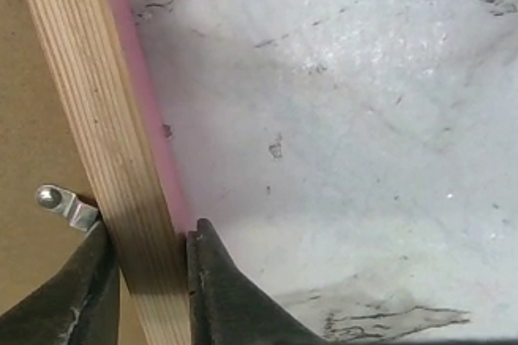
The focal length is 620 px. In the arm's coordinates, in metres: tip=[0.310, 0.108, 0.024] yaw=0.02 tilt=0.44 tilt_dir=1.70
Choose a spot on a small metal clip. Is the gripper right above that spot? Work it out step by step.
Small metal clip: at (54, 200)
Spot straight below the gripper: (164, 234)
Error right in the image ~ -0.027 m
Error up in the image ~ 0.007 m
Image right, in the arm's axes = (cos(yaw), sin(yaw)) = (cos(0.02), sin(0.02)) = (1.000, 0.020)
Image up, in the arm's axes = (-sin(yaw), cos(yaw)) = (-0.020, 1.000)
Move = error right * image right + error up * image up = -0.027 * (1.000, 0.020) + 0.007 * (-0.020, 1.000) = (-0.027, 0.006) m
Goal = tip + move = (0.310, 0.108) + (-0.027, 0.006) = (0.283, 0.114) m
Length of the move = sqrt((-0.027)**2 + 0.006**2) = 0.028 m
Lined up (within 0.02 m)? 0.028 >= 0.02, so no
